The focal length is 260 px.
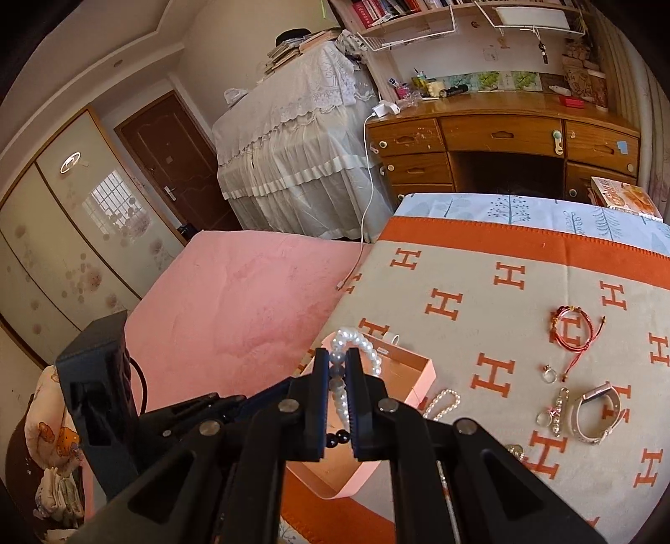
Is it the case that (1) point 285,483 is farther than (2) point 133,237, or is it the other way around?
(2) point 133,237

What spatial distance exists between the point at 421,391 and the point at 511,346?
121mm

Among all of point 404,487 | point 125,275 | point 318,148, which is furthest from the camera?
point 125,275

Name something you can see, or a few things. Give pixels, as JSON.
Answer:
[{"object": "pearl bracelet", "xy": [338, 358]}]

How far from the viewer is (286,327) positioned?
626mm

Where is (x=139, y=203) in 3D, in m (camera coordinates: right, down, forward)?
(-1.875, -0.815, 1.809)

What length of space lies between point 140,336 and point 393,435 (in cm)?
146.2

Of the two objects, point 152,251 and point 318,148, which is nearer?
point 318,148

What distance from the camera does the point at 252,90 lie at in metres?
1.368

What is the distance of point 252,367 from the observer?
585mm

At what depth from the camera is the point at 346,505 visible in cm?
20.3

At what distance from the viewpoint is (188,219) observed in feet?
8.704

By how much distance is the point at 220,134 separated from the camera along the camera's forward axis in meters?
1.751

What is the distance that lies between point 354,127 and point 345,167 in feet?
0.723

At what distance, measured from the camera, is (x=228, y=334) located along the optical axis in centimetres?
72.2

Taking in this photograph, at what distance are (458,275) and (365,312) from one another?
14.9 centimetres

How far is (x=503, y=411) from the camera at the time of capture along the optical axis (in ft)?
0.662

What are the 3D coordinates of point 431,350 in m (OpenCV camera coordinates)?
(0.116, 0.075, 0.291)
